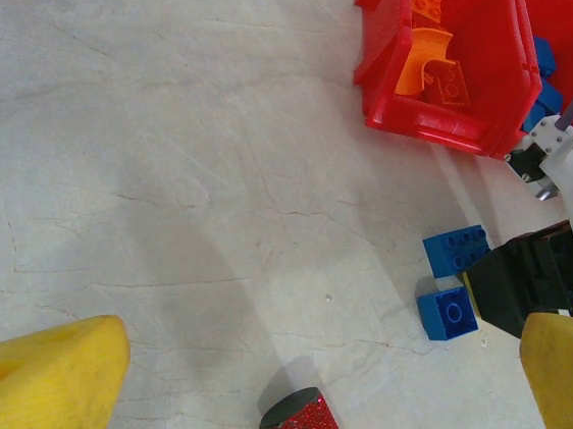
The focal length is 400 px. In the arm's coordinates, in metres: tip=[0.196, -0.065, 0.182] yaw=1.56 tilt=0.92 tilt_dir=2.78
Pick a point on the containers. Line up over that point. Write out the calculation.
Containers: pixel (433, 121)
Going straight down, the gripper lands at: (205, 345)
Gap right in the picture: about 0.152 m
Gap up in the picture: about 0.164 m
Picture right, in the arm's axes = (cos(yaw), sin(yaw)) = (cos(1.56), sin(1.56)) = (0.011, 1.000)
Picture up, in the arm's axes = (-sin(yaw), cos(yaw)) = (-1.000, 0.011)
Move = gap right * picture right + gap up * picture up = 0.152 * (0.011, 1.000) + 0.164 * (-1.000, 0.011) = (-0.162, 0.154) m
Target = tip + move = (0.196, -0.065) + (-0.162, 0.154) = (0.034, 0.089) m
Length of the move = sqrt((-0.162)^2 + 0.154^2) = 0.224 m
Already lined up (within 0.02 m)? 0.224 >= 0.02, so no
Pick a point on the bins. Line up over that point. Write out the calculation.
Bins: pixel (381, 47)
Going straight down, the gripper lands at: (205, 345)
Gap right in the picture: about 0.100 m
Gap up in the picture: about 0.209 m
Picture right, in the arm's axes = (cos(yaw), sin(yaw)) = (cos(1.56), sin(1.56)) = (0.011, 1.000)
Picture up, in the arm's axes = (-sin(yaw), cos(yaw)) = (-1.000, 0.011)
Move = gap right * picture right + gap up * picture up = 0.100 * (0.011, 1.000) + 0.209 * (-1.000, 0.011) = (-0.208, 0.102) m
Target = tip + move = (0.196, -0.065) + (-0.208, 0.102) = (-0.012, 0.037) m
Length of the move = sqrt((-0.208)^2 + 0.102^2) = 0.232 m
Already lined up (within 0.02 m)? 0.232 >= 0.02, so no
